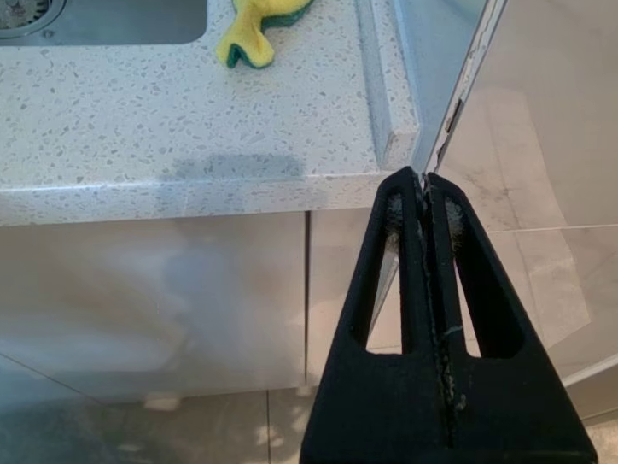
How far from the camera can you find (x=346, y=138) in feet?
1.03

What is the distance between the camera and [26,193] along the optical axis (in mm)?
299

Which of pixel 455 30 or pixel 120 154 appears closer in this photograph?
pixel 455 30

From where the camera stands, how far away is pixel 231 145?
0.31 metres

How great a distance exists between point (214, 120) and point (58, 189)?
3.47 inches

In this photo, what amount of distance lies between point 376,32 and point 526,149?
0.11m

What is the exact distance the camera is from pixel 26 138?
1.017ft

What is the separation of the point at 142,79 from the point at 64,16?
43.5cm

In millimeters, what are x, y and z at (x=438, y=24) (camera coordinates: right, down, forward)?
(56, -89, 229)

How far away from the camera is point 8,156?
0.30 metres

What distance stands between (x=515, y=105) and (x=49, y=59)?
0.878ft

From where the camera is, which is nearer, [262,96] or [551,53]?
[551,53]

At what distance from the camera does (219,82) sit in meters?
0.33

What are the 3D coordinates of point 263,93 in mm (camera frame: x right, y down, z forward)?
(-26, -81, 325)

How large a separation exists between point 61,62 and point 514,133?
260 mm

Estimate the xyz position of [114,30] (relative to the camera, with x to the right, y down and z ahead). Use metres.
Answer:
(-0.225, -0.236, 0.662)

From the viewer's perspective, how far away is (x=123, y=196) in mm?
305

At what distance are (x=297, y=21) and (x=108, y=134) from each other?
135mm

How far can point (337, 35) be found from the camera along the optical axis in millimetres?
344

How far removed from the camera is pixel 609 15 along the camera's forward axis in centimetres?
16.9
